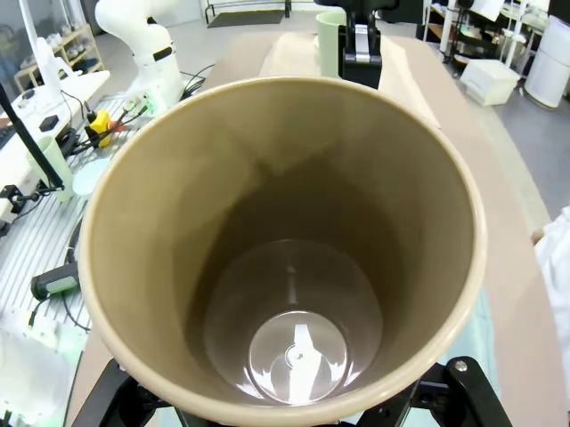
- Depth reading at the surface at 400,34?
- 3.052 m or so.
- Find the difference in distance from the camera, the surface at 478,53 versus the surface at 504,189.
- About 1.828 m.
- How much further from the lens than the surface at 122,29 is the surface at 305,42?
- That's about 0.161 m.
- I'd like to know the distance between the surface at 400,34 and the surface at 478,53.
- Just about 1.082 m.
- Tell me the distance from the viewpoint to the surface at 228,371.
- Around 0.139 m.
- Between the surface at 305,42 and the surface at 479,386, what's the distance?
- Roughly 0.869 m in a straight line.
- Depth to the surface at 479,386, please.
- Maybe 0.076 m.
